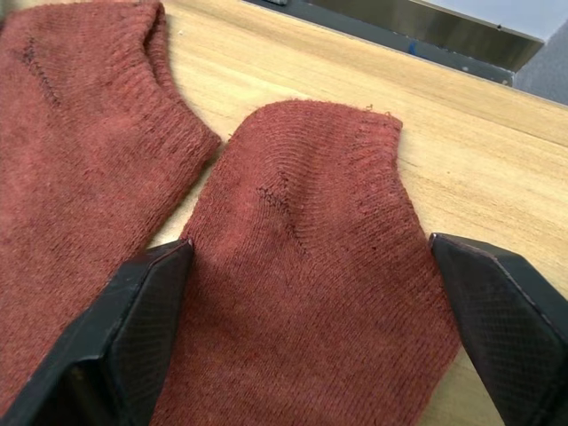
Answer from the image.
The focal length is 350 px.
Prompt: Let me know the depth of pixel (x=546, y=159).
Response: Estimated at 122 millimeters.

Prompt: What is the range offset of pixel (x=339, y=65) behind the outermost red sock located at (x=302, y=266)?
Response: 36 millimeters behind.

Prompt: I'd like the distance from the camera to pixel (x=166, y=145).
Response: It's about 110 millimeters away.

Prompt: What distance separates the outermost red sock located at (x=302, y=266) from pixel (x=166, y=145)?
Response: About 57 millimeters apart.

